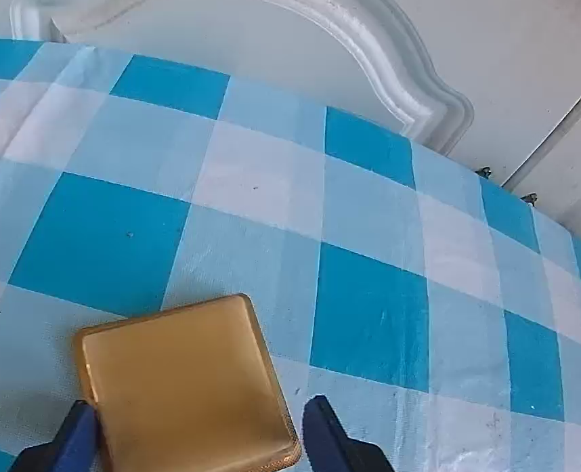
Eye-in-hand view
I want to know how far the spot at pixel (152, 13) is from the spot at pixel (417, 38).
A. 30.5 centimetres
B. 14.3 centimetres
B
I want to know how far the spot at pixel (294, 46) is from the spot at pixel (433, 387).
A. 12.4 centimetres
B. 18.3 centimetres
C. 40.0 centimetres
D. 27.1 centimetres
B
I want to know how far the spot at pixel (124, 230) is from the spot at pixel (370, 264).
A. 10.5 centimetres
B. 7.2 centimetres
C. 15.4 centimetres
A
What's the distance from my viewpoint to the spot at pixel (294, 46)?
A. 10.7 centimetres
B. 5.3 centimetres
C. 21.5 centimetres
C
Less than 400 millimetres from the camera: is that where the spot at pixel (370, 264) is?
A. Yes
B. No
A
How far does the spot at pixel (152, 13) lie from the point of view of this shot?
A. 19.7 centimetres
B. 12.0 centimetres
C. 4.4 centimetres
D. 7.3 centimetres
A
